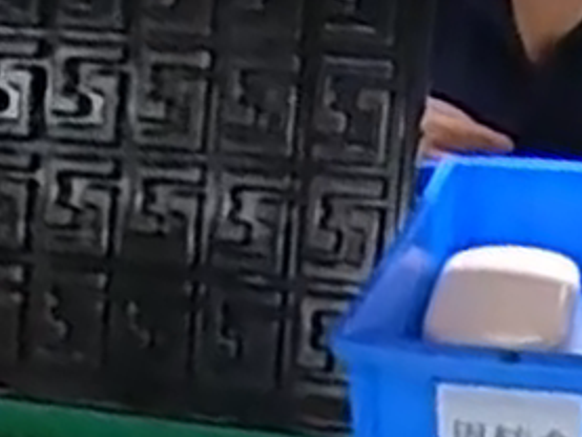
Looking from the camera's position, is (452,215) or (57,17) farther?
(57,17)

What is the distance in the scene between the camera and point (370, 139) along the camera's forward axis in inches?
28.50

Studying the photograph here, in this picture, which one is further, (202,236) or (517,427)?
(202,236)

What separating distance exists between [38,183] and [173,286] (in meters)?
0.09

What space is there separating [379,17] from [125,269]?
179mm

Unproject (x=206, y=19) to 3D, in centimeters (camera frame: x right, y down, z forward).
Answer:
(-4.1, -9.6, 75.5)

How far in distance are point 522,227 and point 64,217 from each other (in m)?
0.23

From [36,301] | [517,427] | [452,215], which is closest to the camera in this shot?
[517,427]

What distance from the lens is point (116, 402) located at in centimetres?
78.0

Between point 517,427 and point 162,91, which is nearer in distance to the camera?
point 517,427

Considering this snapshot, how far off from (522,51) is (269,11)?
0.36 metres

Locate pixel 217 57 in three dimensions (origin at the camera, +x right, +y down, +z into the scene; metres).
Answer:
(-0.035, -0.078, 0.752)

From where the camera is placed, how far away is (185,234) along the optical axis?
760mm

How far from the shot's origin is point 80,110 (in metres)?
0.78

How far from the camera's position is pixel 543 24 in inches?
41.32

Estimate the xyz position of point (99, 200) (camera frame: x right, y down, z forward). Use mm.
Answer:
(-94, -9, 776)

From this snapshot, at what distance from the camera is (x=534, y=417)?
544mm

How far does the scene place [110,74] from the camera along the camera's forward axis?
775mm

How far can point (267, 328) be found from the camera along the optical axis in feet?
2.44

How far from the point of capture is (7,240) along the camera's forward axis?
2.610 ft

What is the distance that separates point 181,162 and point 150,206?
2.7 cm

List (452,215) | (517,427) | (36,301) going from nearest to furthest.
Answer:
(517,427)
(452,215)
(36,301)

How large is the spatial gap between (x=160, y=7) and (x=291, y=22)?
0.225ft
